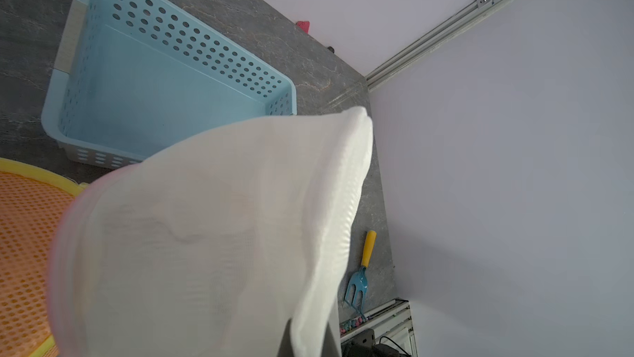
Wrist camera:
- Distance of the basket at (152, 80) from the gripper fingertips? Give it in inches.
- 15.8 inches
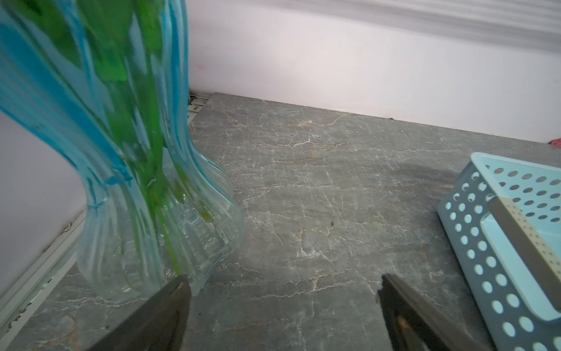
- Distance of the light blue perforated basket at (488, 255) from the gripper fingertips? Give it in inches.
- 8.2 inches
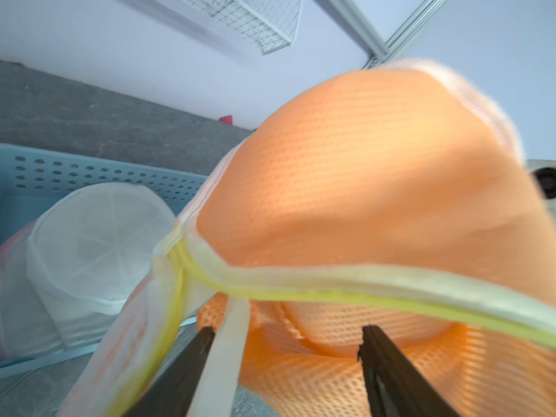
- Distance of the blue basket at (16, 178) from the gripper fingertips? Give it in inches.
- 14.6 inches
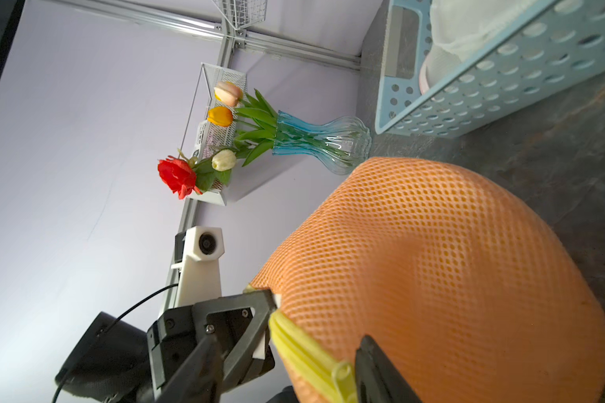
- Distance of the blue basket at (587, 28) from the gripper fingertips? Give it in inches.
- 7.9 inches
